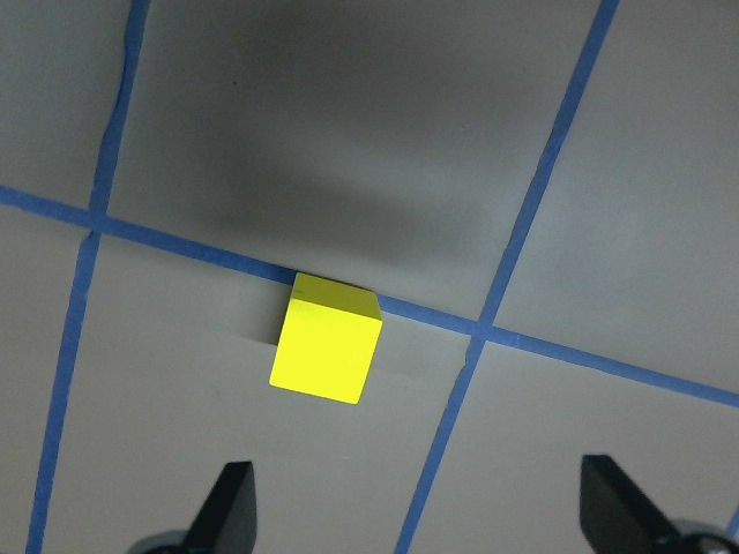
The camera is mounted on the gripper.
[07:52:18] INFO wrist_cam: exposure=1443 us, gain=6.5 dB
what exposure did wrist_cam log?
1443 us
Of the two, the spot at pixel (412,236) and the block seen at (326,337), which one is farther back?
spot at pixel (412,236)
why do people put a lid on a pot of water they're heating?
It traps heat and steam, so the water boils sooner.
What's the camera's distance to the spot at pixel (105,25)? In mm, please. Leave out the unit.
274
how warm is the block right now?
Can't tell its temperature from a photo.
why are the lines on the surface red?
They're blue, not red.
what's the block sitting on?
It's resting on a grey surface marked with a grid of tape lines.
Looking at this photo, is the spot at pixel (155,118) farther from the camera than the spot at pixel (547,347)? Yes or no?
no
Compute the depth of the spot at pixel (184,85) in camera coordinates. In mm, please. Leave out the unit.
284
